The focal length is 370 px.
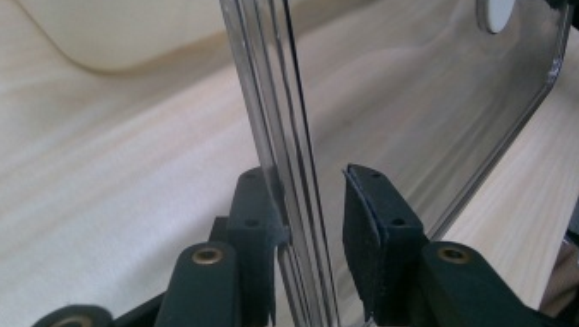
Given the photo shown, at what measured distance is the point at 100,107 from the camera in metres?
0.18

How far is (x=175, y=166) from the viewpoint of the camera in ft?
0.59

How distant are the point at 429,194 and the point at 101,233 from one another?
0.559 feet

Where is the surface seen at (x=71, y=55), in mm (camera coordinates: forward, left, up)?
(183, 110, 54)

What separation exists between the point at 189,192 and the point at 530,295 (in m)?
0.20

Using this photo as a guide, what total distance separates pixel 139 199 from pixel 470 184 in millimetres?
194

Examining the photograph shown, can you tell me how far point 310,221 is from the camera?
3.31 inches

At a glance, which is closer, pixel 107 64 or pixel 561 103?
pixel 107 64

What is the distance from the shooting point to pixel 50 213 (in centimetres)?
14.9

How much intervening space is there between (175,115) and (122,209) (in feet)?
0.19

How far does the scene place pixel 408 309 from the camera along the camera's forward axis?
3.00 inches

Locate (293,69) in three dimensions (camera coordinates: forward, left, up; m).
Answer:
(0.071, -0.001, 0.018)

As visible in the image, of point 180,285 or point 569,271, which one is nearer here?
point 180,285

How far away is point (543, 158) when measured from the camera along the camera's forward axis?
11.42 inches

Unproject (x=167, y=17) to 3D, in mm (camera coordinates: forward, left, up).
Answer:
(185, 62, 73)

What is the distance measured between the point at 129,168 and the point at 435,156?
0.17m

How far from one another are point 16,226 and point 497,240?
0.25 m

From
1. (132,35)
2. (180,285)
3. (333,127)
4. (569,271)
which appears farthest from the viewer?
(569,271)

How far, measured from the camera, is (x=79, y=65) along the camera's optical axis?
0.622 feet

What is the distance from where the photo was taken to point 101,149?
0.17 m

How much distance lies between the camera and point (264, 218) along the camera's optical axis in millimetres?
76

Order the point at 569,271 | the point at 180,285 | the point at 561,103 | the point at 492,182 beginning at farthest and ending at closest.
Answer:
the point at 561,103 > the point at 569,271 > the point at 492,182 > the point at 180,285

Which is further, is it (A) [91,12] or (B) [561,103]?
(B) [561,103]
